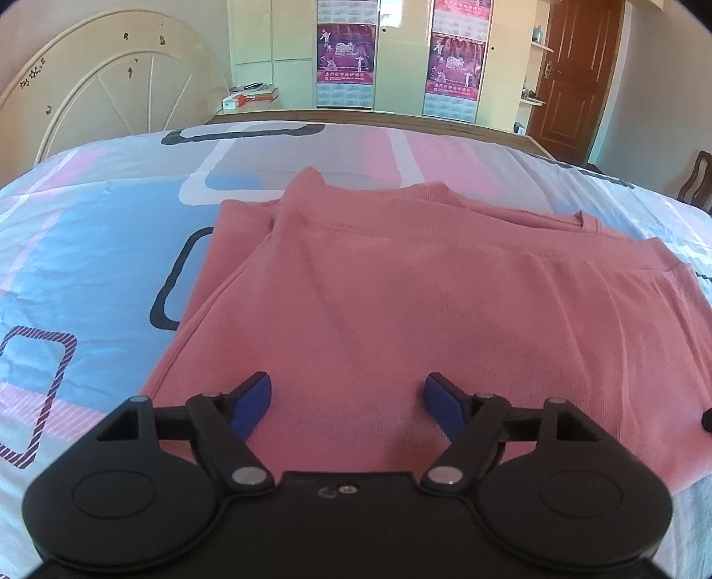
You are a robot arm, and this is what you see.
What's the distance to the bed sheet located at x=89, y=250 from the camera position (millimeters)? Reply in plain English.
The photo places the bed sheet located at x=89, y=250 at a depth of 235mm.

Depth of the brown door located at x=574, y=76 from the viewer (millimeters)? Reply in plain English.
From the lens, the brown door located at x=574, y=76 is about 1886mm away.

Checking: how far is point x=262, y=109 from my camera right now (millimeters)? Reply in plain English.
From the look of it, point x=262, y=109 is 1811mm from the camera.

